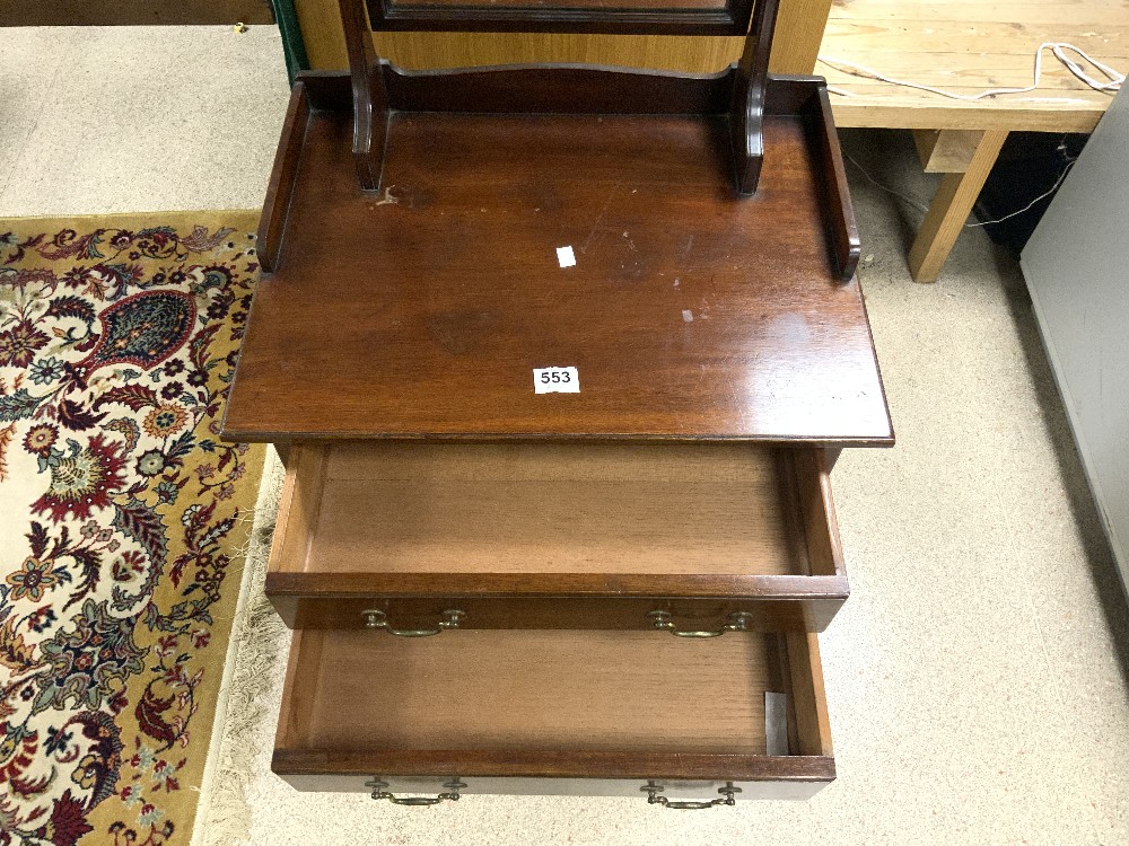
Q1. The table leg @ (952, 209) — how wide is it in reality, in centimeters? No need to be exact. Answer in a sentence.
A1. To grasp the table leg @ (952, 209), the gripper must open about 7 cm.

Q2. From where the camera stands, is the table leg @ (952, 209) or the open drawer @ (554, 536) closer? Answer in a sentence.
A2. Of the table leg @ (952, 209) and the open drawer @ (554, 536), the camera is closer to the open drawer.

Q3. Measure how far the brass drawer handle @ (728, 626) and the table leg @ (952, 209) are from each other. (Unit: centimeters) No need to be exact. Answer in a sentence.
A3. The distance separating the brass drawer handle @ (728, 626) and the table leg @ (952, 209) is roughly 99 cm.

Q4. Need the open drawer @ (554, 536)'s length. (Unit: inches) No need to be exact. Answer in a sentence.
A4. At full length, the open drawer @ (554, 536) measures close to 28 in.

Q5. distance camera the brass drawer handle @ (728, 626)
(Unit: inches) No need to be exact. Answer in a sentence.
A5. Along the camera's viewing axis, the brass drawer handle @ (728, 626) is 56 in out.

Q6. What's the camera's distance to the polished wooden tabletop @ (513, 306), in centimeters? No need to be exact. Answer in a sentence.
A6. The z-distance from the camera to the polished wooden tabletop @ (513, 306) is 139 cm.

